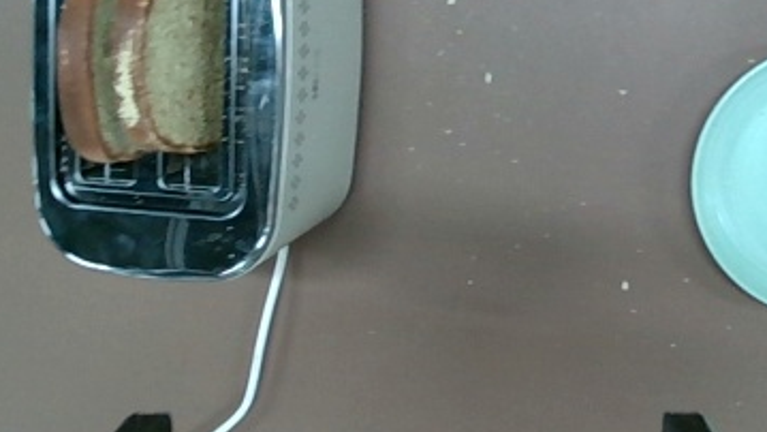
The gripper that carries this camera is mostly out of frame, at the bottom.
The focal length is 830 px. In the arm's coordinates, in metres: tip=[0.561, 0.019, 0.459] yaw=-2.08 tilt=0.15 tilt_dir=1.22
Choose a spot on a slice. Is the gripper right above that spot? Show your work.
Slice: at (174, 11)
Going straight down, the gripper lands at: (552, 128)
Offset right in the image ≈ -0.193 m
Offset up in the image ≈ 0.089 m
Image right, in the arm's axes = (cos(yaw), sin(yaw)) = (cos(-2.08), sin(-2.08)) = (-0.487, -0.873)
Image up, in the arm's axes = (-sin(yaw), cos(yaw)) = (0.873, -0.487)
Move = offset right × image right + offset up × image up = -0.193 × (-0.487, -0.873) + 0.089 × (0.873, -0.487) = (0.172, 0.125) m
Goal = tip + move = (0.561, 0.019) + (0.172, 0.125) = (0.733, 0.144) m
Length of the move = √(0.172² + 0.125²) = 0.213 m
Lined up (within 0.02 m)? 0.213 ≥ 0.02, so no
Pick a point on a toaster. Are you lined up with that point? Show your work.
Toaster: at (163, 214)
Going straight down, the gripper lands at: (552, 128)
Offset right in the image ≈ -0.213 m
Offset up in the image ≈ -0.026 m
Image right, in the arm's axes = (cos(yaw), sin(yaw)) = (cos(-2.08), sin(-2.08)) = (-0.487, -0.873)
Image up, in the arm's axes = (-sin(yaw), cos(yaw)) = (0.873, -0.487)
Move = offset right × image right + offset up × image up = -0.213 × (-0.487, -0.873) + (-0.026) × (0.873, -0.487) = (0.081, 0.199) m
Goal = tip + move = (0.561, 0.019) + (0.081, 0.199) = (0.642, 0.218) m
Length of the move = √(0.081² + 0.199²) = 0.215 m
Lined up (within 0.02 m)? 0.215 ≥ 0.02, so no
